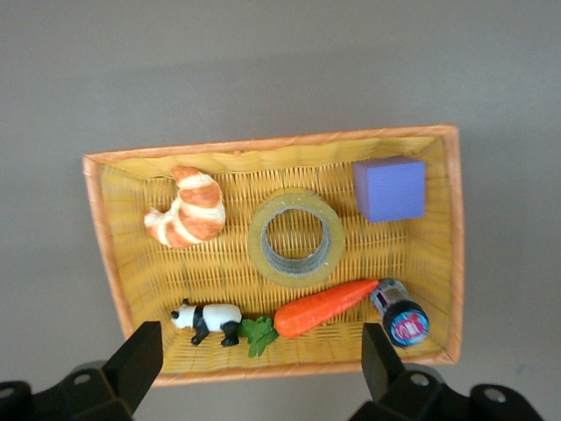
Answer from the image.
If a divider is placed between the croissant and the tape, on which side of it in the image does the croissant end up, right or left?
left
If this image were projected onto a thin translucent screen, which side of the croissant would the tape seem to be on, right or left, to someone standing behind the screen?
left
